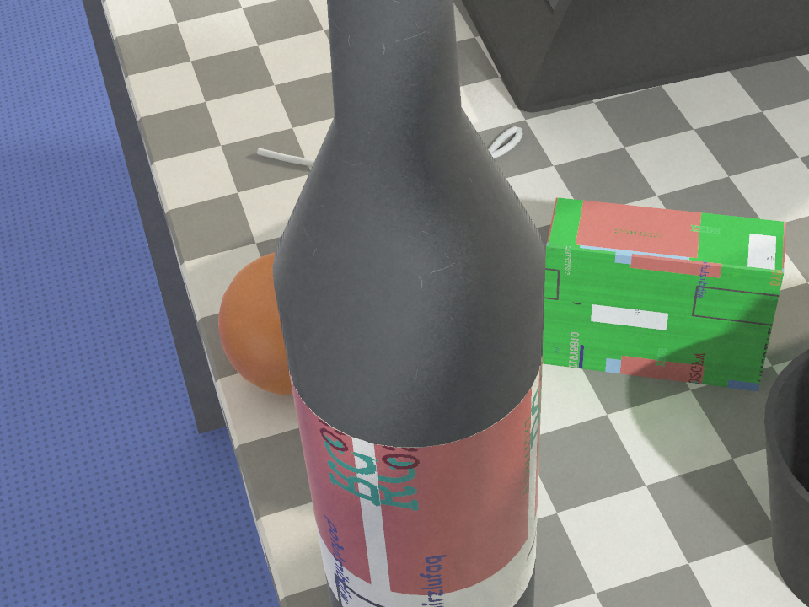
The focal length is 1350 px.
depth reading for the point at 188,531 ... 138 centimeters.
camera depth of the box near 661,292 ... 54 centimeters.
the point at 771,54 farther than the point at 454,181 by ... 38 centimeters.
the point at 790,265 depth value ... 62 centimeters.
the point at 413,340 camera range ... 35 centimeters.
